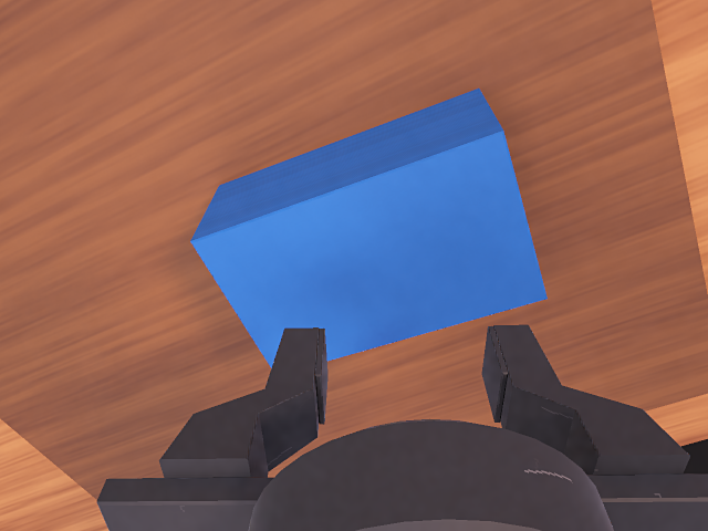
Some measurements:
Prompt: Would pixel (443, 309) be more than 300 millimeters from the camera in this shot? Return a boolean.
Response: false

Prompt: Quick one: the block at (376, 233) or pixel (187, 397), which is farther out from the camera?
Response: pixel (187, 397)

Prompt: Need the farther of pixel (707, 354) and pixel (581, 96) from the camera.
Response: pixel (707, 354)

Prompt: Give me the depth of pixel (323, 96).
Response: 199 millimeters

